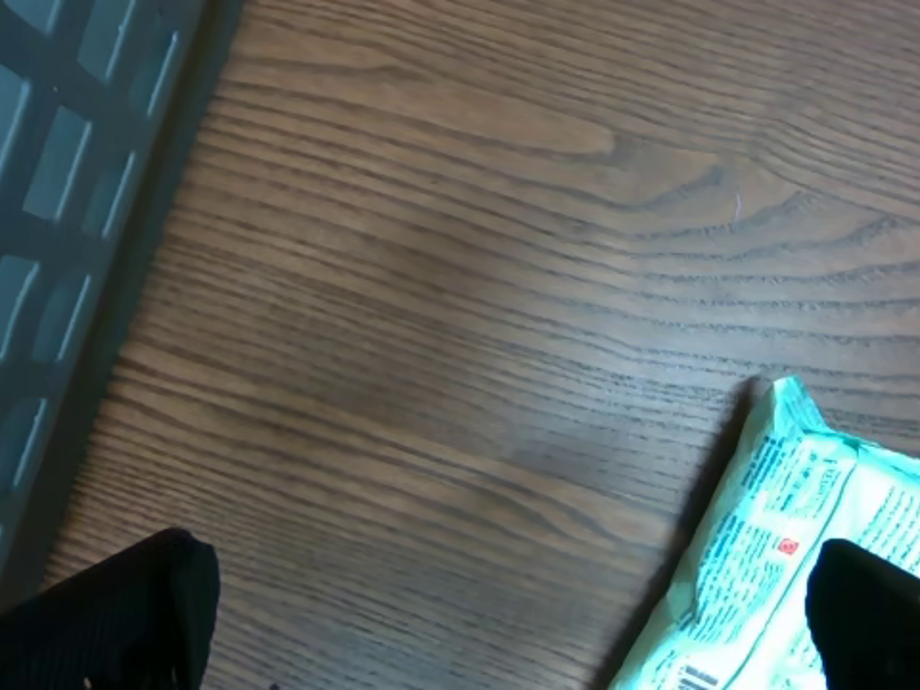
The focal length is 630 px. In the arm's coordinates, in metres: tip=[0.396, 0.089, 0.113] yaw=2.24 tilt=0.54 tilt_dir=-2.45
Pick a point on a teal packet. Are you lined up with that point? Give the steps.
Teal packet: at (817, 487)
Where the gripper would land: (507, 473)
Error right in the picture ≈ 0.091 m
Error up in the picture ≈ 0.001 m
Picture right, in the arm's axes = (cos(yaw), sin(yaw)) = (cos(2.24), sin(2.24)) = (-0.620, 0.784)
Picture up, in the arm's axes = (-sin(yaw), cos(yaw)) = (-0.784, -0.620)
Move = error right · picture right + error up · picture up = 0.091 · (-0.620, 0.784) + 0.001 · (-0.784, -0.620) = (-0.057, 0.071) m
New position = tip + move = (0.396, 0.089) + (-0.057, 0.071) = (0.339, 0.160) m
Length of the move = √((-0.057)² + 0.071²) = 0.091 m
Lined up (within 0.02 m)? 0.091 ≥ 0.02, so no
